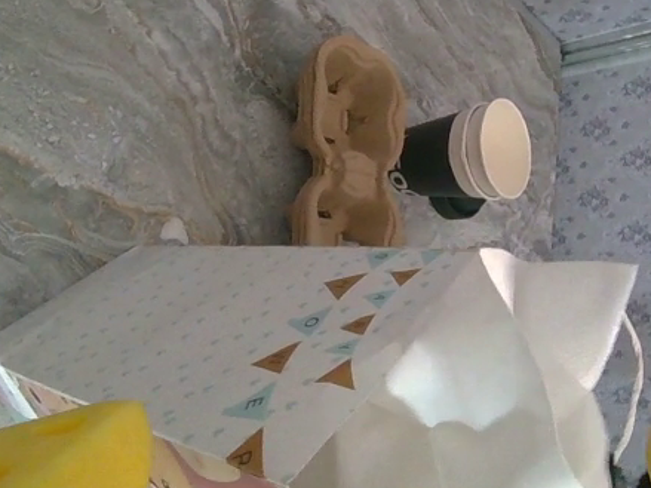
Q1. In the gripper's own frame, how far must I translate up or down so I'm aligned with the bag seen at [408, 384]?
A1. 4.0 centimetres down.

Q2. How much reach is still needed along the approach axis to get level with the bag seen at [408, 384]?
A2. 5.6 centimetres.

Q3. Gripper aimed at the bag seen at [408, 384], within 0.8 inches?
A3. No.

